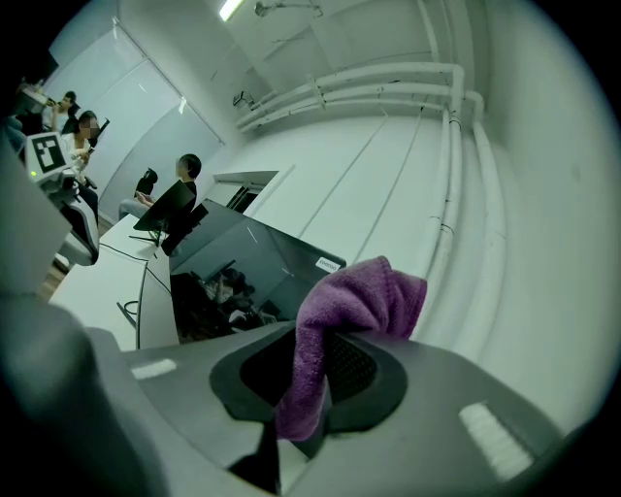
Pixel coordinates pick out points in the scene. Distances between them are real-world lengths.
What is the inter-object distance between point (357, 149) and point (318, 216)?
25.41 inches

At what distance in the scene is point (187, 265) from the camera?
0.805ft

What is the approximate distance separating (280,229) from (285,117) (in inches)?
102.59

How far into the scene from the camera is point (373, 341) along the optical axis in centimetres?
6.7

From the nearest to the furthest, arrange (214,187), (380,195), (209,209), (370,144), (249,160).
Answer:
(209,209) → (380,195) → (370,144) → (249,160) → (214,187)

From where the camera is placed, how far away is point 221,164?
2.491 m

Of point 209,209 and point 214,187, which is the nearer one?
point 209,209

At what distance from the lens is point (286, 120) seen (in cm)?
215.7

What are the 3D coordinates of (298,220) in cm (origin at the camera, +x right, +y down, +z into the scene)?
(-5.9, -14.9, 78.5)

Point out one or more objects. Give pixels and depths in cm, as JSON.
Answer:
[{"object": "purple cloth", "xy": [343, 309], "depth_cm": 8.5}]

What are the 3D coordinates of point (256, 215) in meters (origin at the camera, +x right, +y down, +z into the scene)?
(-0.373, -0.236, 0.994)

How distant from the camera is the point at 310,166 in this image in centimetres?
102.3

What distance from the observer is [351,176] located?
0.786 metres

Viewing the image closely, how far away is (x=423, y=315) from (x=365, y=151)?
99.1 cm

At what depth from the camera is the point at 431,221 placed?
0.389 meters

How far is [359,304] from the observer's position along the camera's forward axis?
86 millimetres

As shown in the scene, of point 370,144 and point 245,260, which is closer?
point 245,260

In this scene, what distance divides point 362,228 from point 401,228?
0.158m
